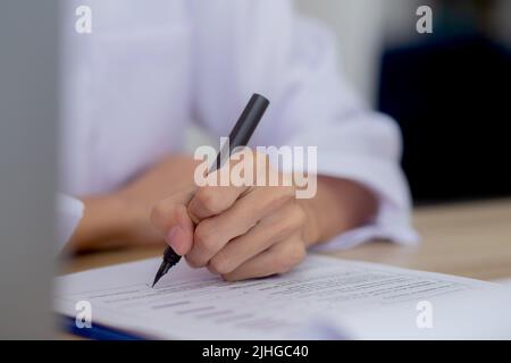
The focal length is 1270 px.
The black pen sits 70 cm from the camera.
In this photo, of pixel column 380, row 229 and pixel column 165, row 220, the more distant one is pixel column 380, row 229.
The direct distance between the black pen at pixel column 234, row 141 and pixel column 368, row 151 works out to 27 cm.
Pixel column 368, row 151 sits 95 cm from the camera.
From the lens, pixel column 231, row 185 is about 67 cm away.
